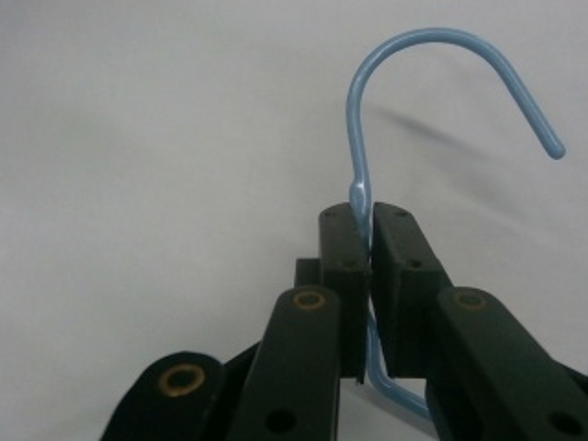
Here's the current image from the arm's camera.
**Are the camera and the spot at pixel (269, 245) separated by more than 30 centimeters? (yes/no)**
No

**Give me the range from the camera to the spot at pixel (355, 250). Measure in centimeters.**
8.0 centimeters, roughly.

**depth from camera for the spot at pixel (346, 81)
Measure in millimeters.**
Somewhere near 157 millimeters.

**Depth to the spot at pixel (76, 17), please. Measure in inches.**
It's about 7.5 inches away.

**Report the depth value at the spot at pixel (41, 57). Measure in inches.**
Roughly 7.3 inches from the viewpoint.

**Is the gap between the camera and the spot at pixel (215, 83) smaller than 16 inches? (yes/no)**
Yes

